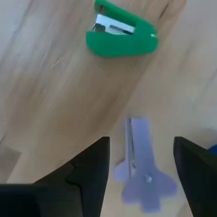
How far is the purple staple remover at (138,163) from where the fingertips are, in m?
around 0.012 m
